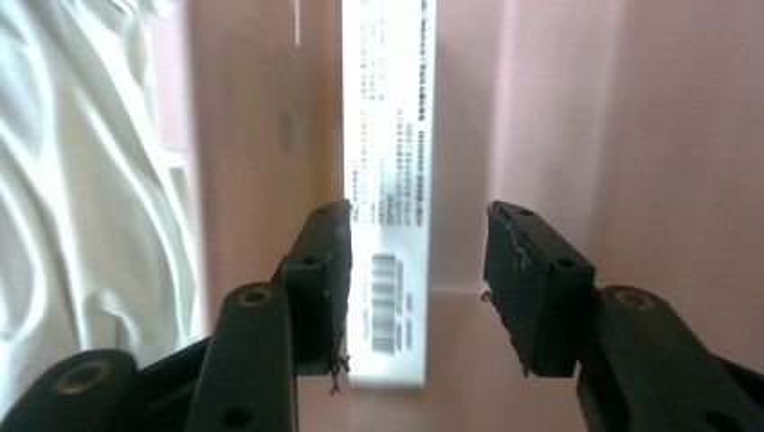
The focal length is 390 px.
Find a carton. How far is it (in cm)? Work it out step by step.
Pixel: (388, 135)
Opposite edges: (345, 194), (431, 194)
Span in pixels = 431 - 345 = 86 px
Actual span ≈ 2.8 cm
Distance = focal length × actual span / span in pixels = 390 × 2.8 / 86 = 12.7 cm
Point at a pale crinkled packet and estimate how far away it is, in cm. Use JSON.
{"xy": [81, 180], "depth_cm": 21.8}
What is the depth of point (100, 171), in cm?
22.6
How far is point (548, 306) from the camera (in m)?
0.07
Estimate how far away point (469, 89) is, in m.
0.20
